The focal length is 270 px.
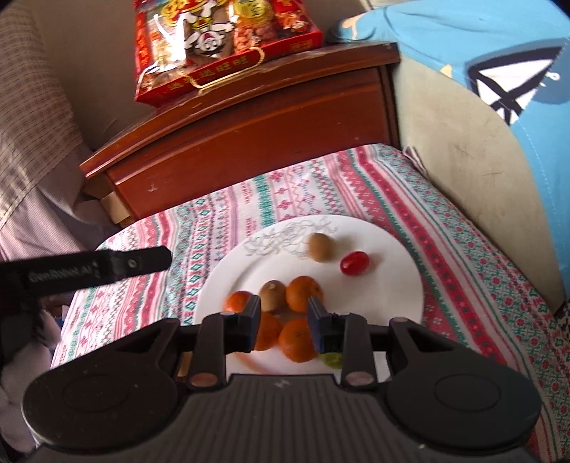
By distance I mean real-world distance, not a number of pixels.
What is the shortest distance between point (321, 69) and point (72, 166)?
603mm

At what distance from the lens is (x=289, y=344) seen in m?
0.184

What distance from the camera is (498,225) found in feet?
0.664

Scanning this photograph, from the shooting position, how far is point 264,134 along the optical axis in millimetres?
353

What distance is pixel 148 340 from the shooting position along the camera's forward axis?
0.245 feet

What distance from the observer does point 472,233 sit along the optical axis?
215 mm

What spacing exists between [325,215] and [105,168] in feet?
1.108

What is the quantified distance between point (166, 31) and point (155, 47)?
0.148ft

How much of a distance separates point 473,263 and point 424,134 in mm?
197

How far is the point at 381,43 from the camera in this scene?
266mm

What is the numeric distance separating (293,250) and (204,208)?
18.2cm

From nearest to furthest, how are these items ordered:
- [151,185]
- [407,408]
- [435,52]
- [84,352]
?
[407,408] < [435,52] < [84,352] < [151,185]

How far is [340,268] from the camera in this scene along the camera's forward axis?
251 mm

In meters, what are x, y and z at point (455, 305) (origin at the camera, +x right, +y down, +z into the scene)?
(0.145, 0.054, 0.183)

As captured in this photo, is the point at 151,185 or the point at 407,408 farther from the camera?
the point at 151,185

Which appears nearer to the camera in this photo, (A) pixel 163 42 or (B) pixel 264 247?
(B) pixel 264 247

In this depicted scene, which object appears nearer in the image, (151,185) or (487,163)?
(487,163)

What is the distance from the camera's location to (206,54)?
0.420 metres

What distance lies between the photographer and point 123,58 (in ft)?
1.751

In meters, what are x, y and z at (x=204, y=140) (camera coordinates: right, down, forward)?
(-0.111, -0.141, 0.347)

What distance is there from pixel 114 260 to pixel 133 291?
23.8 cm

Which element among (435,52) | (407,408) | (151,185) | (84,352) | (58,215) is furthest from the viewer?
(58,215)

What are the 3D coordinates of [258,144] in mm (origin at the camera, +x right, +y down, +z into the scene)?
(-34, -137, 363)
